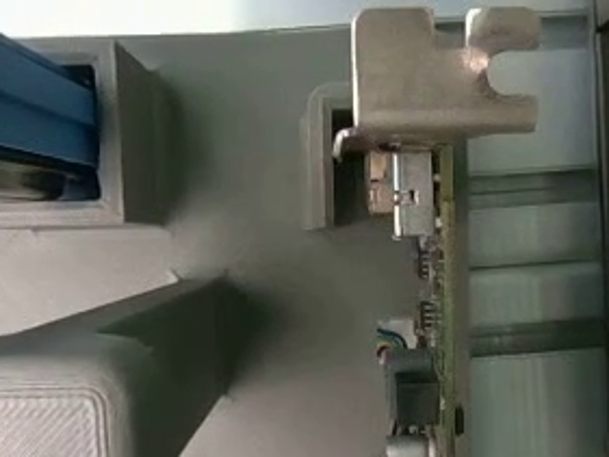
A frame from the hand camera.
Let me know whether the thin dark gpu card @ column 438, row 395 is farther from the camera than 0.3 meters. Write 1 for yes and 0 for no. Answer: 0
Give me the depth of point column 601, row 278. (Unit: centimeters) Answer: 22.4
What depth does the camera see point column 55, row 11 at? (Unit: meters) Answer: 0.233
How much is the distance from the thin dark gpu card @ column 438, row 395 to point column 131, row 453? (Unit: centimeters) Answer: 7.4
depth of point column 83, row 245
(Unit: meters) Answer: 0.226
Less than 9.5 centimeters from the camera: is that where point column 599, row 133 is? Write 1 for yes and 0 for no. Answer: 0
